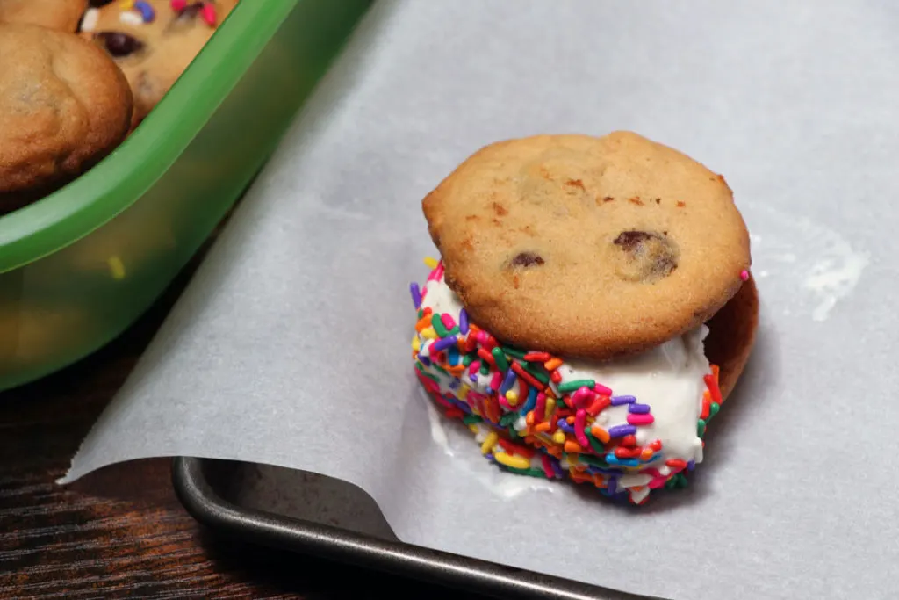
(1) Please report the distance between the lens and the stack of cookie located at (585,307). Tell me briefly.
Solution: The camera is 26.3 cm from the stack of cookie located at (585,307).
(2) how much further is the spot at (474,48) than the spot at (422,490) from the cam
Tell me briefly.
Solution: Depth difference is 4.8 cm.
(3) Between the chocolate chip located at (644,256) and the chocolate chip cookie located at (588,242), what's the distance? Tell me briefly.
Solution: I get 1.2 cm.
